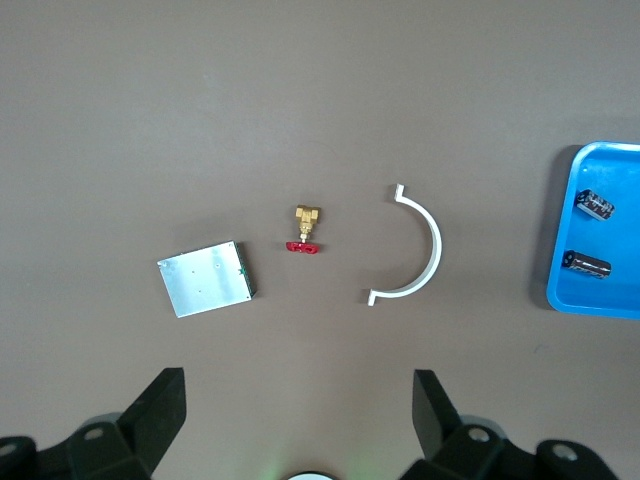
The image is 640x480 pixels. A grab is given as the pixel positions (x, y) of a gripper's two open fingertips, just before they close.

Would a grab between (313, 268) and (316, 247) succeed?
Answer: No

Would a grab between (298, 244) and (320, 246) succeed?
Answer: No

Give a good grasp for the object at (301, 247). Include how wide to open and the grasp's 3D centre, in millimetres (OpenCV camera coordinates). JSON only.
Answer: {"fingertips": [[302, 255], [304, 233]], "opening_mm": 35, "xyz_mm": [-32, 0, 623]}

